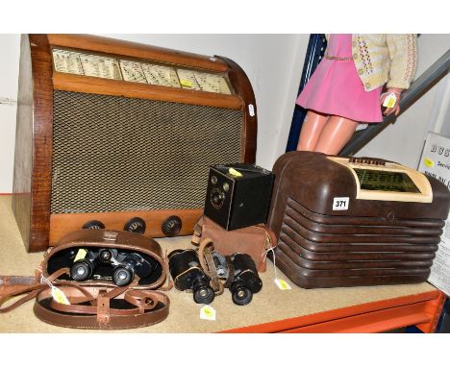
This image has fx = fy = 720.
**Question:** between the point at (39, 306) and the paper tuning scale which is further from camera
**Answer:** paper tuning scale

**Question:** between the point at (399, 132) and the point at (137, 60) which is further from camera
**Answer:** point at (399, 132)

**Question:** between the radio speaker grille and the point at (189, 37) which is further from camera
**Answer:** point at (189, 37)

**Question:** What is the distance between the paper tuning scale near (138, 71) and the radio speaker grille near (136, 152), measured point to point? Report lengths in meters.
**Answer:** 0.17

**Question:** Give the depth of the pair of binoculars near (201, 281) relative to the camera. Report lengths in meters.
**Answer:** 1.36

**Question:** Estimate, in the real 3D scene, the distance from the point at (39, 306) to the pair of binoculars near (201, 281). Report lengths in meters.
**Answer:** 0.30

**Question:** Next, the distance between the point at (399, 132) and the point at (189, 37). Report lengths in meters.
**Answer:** 0.72

